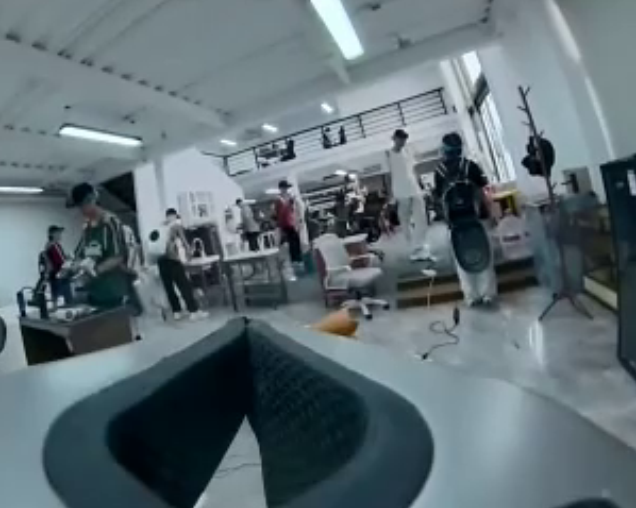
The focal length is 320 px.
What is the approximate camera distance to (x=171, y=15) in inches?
69.72

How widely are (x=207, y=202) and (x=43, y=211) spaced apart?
3024mm

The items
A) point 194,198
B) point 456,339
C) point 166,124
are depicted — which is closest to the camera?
point 456,339

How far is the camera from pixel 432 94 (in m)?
5.45

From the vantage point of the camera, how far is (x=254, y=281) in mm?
4719

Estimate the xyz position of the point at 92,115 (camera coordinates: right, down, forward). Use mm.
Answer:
(-2630, -1520, 2922)

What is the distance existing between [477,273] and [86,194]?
3.23 m

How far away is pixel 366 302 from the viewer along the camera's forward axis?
11.625ft

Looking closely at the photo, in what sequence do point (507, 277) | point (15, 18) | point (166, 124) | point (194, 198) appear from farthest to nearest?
point (194, 198) → point (166, 124) → point (507, 277) → point (15, 18)

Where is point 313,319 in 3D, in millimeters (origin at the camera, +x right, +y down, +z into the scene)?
(-37, 705, 3533)

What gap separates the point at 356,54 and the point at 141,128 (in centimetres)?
301.5

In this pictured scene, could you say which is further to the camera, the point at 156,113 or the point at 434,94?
the point at 434,94

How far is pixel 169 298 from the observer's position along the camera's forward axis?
434.8cm

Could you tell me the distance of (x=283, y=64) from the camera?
3.04 meters

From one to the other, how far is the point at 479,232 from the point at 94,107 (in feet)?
13.46

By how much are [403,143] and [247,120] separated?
2073 mm

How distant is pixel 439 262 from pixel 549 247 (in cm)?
151.1

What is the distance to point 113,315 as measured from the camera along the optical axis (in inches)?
73.32

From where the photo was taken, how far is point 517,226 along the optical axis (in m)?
3.33

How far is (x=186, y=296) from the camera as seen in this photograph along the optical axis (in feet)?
14.48

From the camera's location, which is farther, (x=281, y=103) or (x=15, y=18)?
(x=281, y=103)

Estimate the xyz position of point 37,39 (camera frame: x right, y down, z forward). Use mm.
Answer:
(-2063, -1494, 1443)

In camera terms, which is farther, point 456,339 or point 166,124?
point 166,124
